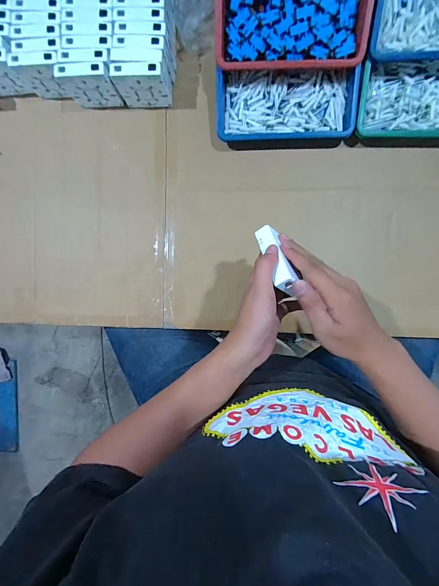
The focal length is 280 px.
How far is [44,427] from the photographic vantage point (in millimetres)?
1383

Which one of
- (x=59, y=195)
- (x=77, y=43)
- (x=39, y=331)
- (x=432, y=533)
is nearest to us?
(x=432, y=533)

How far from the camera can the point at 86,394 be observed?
53.27 inches

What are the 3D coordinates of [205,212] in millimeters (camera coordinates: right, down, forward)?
(-27, -153, 541)

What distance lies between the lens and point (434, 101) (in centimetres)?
47.3

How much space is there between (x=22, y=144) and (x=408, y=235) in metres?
0.762

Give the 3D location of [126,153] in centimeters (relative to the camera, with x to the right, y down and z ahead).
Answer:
(-18.3, -27.5, 55.7)

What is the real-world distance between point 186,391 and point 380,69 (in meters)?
0.595

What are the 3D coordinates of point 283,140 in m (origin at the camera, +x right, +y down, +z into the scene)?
(0.117, -0.278, 0.519)

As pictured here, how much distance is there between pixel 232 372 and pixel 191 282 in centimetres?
26.2

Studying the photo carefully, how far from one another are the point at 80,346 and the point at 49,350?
15.3cm

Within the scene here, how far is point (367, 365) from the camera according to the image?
1.095 ft

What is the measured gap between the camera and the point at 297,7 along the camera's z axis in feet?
1.429

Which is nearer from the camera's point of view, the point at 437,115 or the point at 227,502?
the point at 227,502

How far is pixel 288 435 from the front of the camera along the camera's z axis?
25.9 cm

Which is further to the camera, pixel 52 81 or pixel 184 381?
pixel 52 81

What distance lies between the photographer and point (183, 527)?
0.194 m

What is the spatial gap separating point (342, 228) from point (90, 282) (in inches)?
19.86

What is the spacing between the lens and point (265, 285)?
32.0 cm

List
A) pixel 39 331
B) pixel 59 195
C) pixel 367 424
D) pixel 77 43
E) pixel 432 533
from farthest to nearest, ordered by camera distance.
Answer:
pixel 39 331 → pixel 59 195 → pixel 77 43 → pixel 367 424 → pixel 432 533

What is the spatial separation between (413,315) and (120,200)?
599 millimetres

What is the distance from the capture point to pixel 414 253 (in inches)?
20.42

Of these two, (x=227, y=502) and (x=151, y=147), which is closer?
(x=227, y=502)
